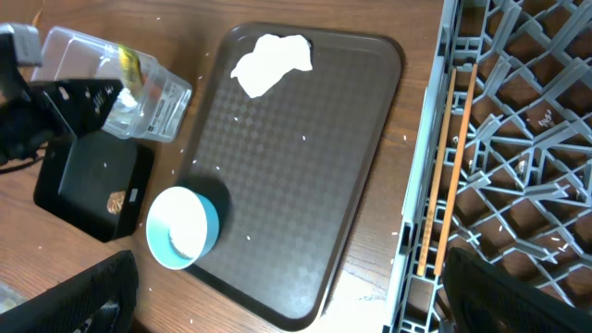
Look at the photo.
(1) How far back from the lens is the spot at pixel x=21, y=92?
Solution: Roughly 0.329 m
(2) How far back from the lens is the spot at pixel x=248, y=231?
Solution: Roughly 0.447 m
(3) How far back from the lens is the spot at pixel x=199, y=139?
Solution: Roughly 0.507 m
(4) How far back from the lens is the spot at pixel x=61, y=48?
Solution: Roughly 0.586 m
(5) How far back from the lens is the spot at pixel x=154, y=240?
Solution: Roughly 0.467 m
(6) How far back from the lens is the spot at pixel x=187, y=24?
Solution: Roughly 0.559 m
